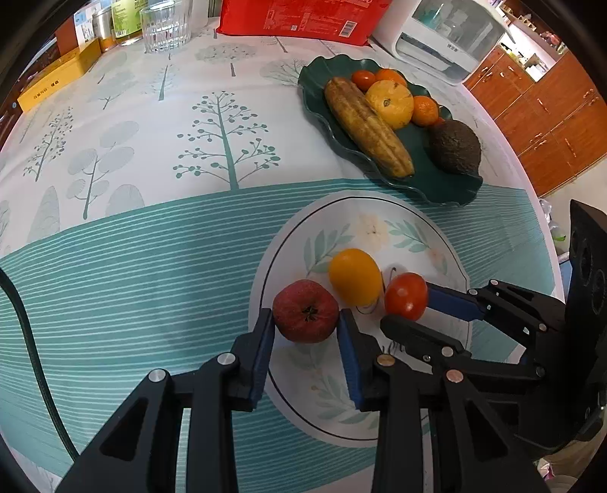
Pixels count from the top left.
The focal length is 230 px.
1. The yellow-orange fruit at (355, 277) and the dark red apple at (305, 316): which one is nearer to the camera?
dark red apple
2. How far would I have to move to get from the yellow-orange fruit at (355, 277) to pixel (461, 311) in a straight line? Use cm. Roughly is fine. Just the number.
8
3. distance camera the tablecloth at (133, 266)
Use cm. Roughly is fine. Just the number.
12
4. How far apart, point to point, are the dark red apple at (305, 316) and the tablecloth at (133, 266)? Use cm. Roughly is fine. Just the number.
12
